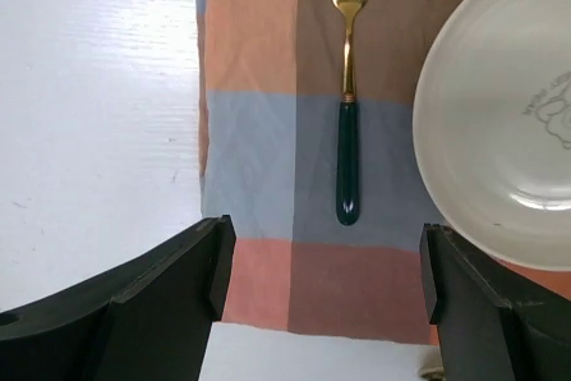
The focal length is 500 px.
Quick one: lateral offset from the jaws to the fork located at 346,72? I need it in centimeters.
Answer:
right by 0.7 centimetres
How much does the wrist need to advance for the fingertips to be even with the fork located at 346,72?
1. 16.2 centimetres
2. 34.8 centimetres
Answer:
1
